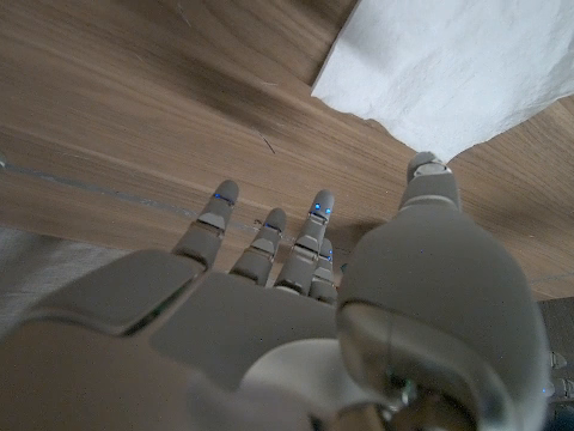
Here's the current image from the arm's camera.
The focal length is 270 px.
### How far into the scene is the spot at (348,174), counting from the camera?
29 centimeters or so.

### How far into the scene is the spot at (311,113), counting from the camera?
23 centimeters or so.

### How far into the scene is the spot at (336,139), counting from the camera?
25 centimeters or so.

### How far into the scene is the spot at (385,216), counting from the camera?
36 centimeters or so.

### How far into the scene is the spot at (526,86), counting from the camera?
17 centimeters or so.

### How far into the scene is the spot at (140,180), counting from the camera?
36 centimeters or so.

